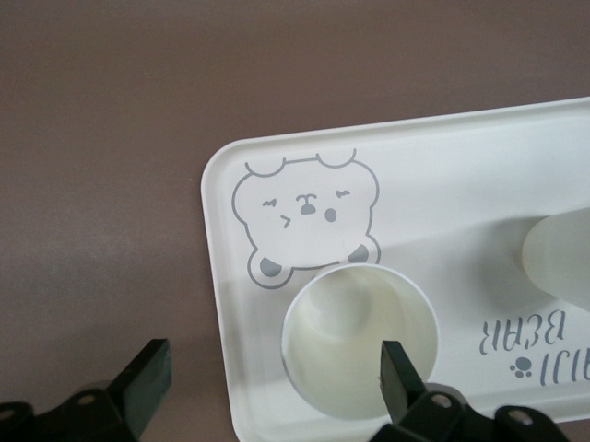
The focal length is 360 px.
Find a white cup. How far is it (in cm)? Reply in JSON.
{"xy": [355, 308], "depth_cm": 25.2}
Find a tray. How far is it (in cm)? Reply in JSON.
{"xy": [435, 198], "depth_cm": 25.4}
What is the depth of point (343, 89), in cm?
25.5
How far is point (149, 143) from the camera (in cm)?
25.3
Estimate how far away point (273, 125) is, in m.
0.26
